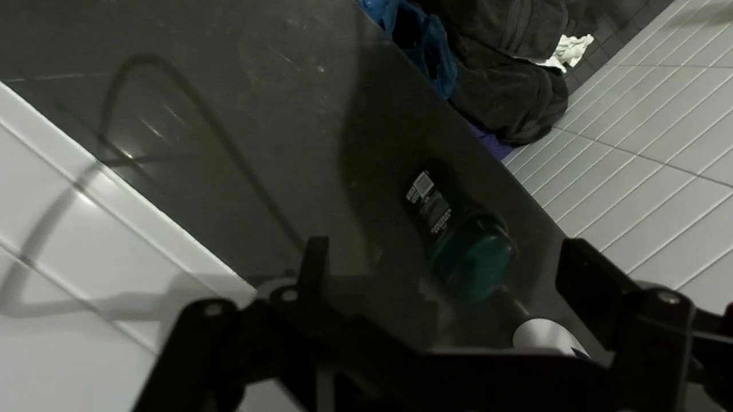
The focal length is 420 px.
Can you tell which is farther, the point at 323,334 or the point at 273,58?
the point at 273,58

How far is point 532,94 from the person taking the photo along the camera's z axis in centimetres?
113.9

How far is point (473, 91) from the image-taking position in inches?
45.17

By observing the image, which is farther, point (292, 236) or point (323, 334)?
point (292, 236)

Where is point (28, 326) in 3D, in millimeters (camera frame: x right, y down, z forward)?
(-164, 58, 204)

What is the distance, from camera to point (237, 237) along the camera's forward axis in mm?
337

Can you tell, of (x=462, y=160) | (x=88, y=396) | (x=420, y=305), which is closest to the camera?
(x=88, y=396)

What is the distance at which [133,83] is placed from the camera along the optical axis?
29.4cm

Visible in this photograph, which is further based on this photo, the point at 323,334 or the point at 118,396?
the point at 118,396

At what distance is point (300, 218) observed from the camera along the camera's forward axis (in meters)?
0.332

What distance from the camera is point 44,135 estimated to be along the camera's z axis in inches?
11.44

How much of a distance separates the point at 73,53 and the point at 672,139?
36.49 inches

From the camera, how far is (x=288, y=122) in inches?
12.03

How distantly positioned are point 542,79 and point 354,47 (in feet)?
3.310

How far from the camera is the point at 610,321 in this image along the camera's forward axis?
128 millimetres

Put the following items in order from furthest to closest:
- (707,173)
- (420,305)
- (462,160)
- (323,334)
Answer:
1. (707,173)
2. (420,305)
3. (462,160)
4. (323,334)

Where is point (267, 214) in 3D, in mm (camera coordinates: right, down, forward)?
(-78, 7, 330)

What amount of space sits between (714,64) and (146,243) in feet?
3.518

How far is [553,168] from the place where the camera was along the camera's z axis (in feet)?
3.395

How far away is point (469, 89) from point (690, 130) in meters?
0.520

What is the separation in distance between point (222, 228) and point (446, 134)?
18.9cm

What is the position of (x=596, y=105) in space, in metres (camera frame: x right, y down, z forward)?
(0.596, -0.262, 1.093)

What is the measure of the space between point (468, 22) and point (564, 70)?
0.302 meters
